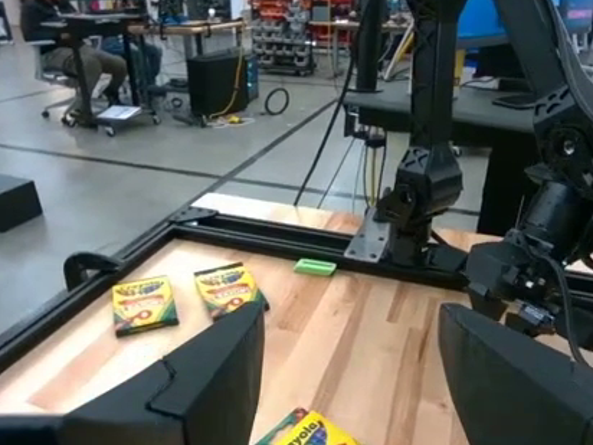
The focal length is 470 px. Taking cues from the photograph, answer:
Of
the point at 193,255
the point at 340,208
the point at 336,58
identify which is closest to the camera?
the point at 193,255

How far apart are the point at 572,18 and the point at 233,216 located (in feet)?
3.041

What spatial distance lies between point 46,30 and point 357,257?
13.230ft

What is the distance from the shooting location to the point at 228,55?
176.47 inches

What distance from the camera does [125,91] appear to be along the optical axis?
4449mm

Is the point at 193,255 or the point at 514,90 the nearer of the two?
the point at 193,255

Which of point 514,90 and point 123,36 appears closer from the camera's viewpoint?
point 514,90

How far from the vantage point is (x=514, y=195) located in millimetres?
893

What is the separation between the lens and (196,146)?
3.879m

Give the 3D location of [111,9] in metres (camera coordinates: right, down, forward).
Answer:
(-1.611, -1.856, 4.153)

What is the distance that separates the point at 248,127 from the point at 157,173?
48.93 inches

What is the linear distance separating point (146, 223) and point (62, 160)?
1378 mm

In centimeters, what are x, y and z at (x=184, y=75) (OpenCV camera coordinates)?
(-117.4, -154.5, 500.1)

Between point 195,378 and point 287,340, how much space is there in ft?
1.546

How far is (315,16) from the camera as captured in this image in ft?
19.582

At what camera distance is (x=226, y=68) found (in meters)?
4.497

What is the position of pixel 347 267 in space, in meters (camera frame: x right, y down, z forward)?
(0.072, 0.063, 0.655)

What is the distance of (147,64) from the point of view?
4.391m

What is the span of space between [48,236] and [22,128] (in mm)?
2329

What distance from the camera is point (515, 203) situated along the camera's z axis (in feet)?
2.948

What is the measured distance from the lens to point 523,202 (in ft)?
2.914

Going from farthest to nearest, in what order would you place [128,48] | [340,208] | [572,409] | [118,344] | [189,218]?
[128,48], [340,208], [189,218], [118,344], [572,409]

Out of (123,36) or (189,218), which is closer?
(189,218)
